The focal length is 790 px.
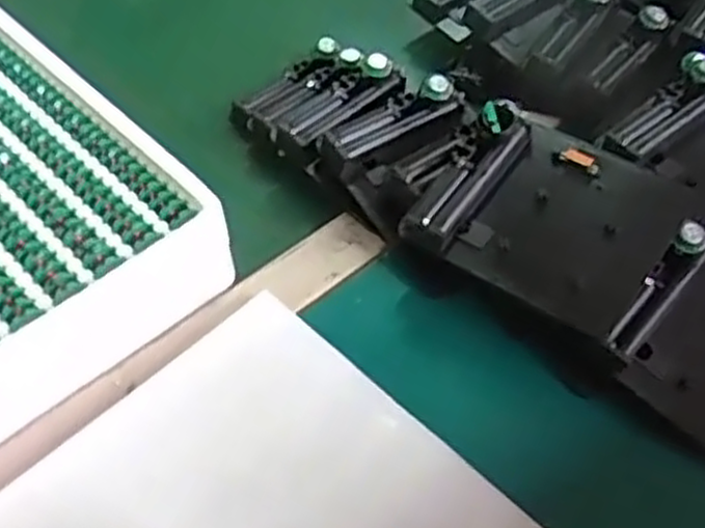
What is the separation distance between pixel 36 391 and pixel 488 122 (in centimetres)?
29.6

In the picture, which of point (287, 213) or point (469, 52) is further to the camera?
point (469, 52)

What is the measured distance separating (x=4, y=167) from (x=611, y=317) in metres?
0.363

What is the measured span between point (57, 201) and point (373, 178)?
189mm

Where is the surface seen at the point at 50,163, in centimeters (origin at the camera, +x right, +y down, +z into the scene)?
(-18.2, -6.0, 48.0)

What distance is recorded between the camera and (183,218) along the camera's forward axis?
1.479 ft

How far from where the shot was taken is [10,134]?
1.623 ft

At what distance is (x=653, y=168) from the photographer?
474 mm

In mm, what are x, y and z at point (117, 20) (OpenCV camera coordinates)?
(-207, -214, 715)

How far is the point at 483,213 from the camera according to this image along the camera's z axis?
1.482ft

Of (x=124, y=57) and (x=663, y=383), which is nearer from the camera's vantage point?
(x=663, y=383)

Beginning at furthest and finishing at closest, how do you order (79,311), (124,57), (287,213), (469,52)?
(124,57), (469,52), (287,213), (79,311)

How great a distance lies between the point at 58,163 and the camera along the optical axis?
1.574 feet

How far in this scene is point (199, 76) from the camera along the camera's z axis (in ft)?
2.424

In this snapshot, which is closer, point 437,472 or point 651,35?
point 437,472

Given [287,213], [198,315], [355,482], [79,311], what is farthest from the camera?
[287,213]

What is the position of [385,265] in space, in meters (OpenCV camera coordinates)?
(0.020, 0.001, 0.484)

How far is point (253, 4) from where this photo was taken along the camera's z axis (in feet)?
2.401

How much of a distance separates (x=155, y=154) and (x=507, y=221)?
8.23 inches

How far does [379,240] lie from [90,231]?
0.172 metres

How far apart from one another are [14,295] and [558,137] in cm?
32.2

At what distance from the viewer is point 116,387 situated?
17.01 inches

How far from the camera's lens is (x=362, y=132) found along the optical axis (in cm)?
50.7
